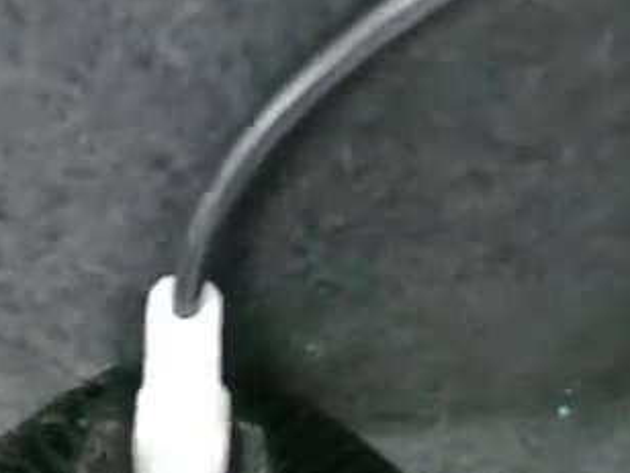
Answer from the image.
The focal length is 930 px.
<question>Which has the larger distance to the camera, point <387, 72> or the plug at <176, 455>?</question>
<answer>As for point <387, 72> and the plug at <176, 455>, the farther away is the plug at <176, 455>.</answer>
